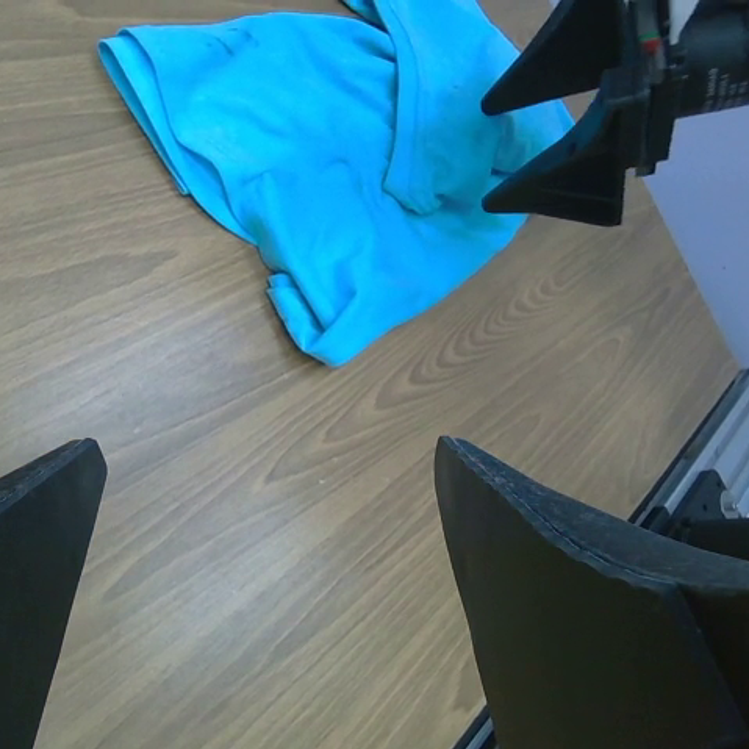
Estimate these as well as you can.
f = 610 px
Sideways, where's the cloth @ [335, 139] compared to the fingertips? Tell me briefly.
About 3.5 cm to the right.

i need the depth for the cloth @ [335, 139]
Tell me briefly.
Around 39.9 cm.

